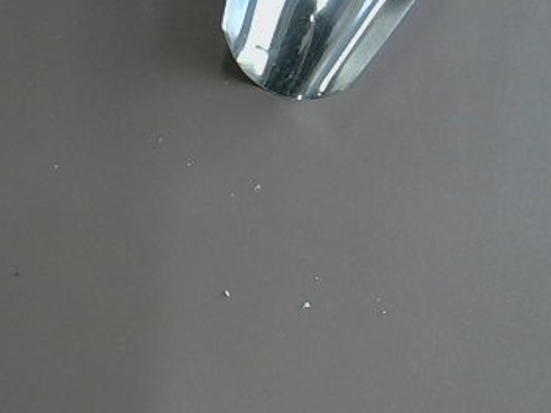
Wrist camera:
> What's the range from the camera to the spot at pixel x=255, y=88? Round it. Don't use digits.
Thirty-seven centimetres.
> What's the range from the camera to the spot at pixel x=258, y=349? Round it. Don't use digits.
Thirty-six centimetres.
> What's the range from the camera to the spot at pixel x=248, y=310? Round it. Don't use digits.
Thirty-six centimetres.
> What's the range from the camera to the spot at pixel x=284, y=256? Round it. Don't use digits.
Thirty-six centimetres.
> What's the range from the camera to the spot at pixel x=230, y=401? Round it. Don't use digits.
Thirty-six centimetres.
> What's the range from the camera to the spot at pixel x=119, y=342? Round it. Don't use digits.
Thirty-six centimetres.
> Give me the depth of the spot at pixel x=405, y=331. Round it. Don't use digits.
Thirty-seven centimetres.
